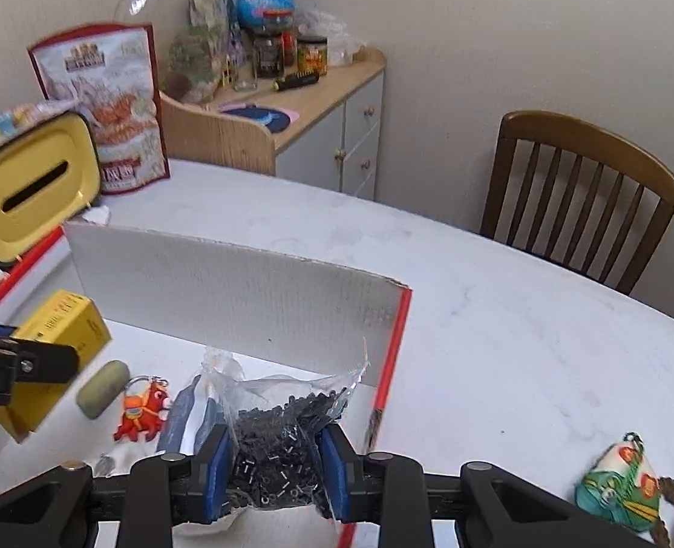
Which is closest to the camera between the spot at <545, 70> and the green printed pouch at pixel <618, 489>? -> Weighing the spot at <545, 70> against the green printed pouch at pixel <618, 489> for camera distance, the nearer is the green printed pouch at pixel <618, 489>.
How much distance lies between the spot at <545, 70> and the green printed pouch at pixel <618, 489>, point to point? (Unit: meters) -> From the spot at <545, 70> to the green printed pouch at pixel <618, 489> it is 0.935 m.
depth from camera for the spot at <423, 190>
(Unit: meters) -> The spot at <423, 190> sits 1.206 m from the camera.
